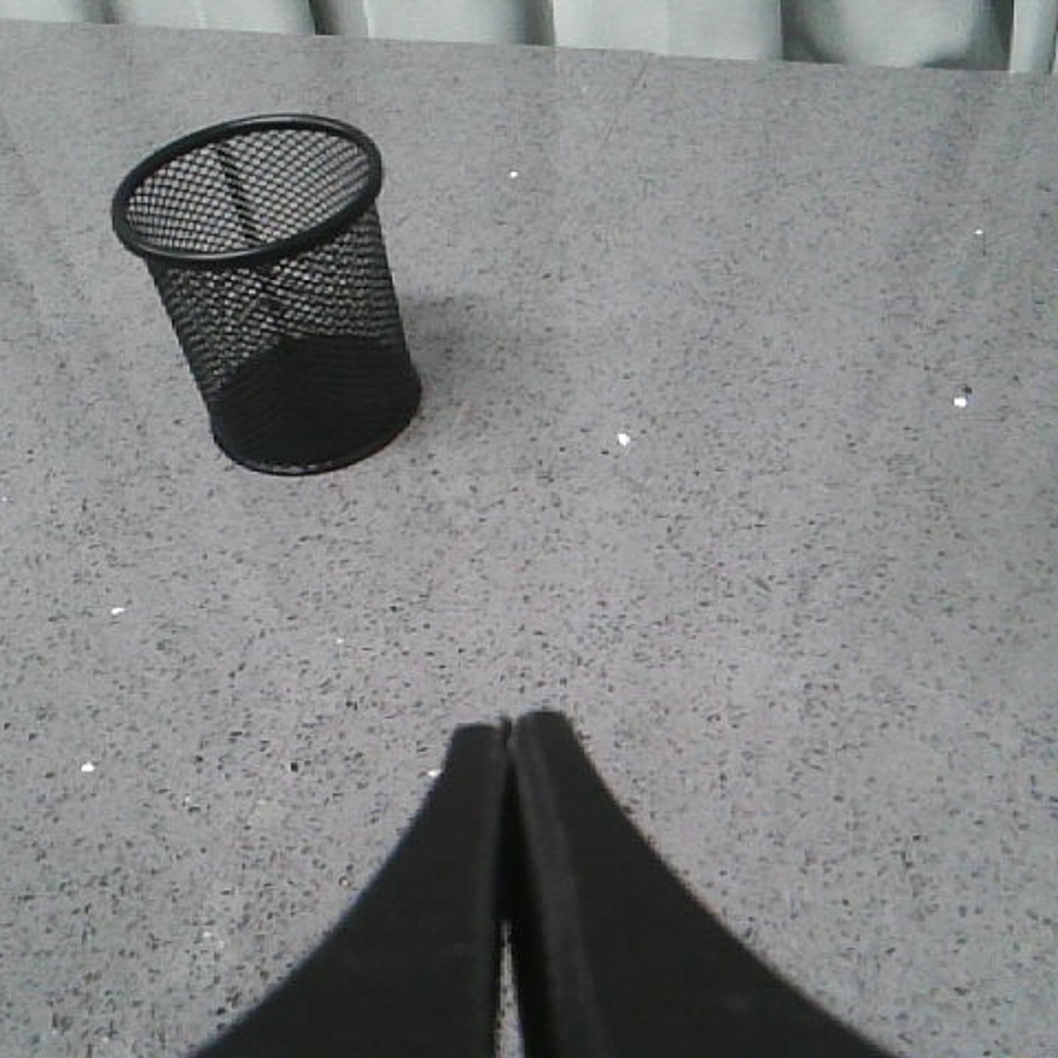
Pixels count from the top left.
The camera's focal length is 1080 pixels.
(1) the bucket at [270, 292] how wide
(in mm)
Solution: I'd put it at 74 mm.
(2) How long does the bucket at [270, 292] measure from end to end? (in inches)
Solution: Roughly 4.9 in at its longest.
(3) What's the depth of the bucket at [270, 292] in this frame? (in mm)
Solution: The depth is 335 mm.
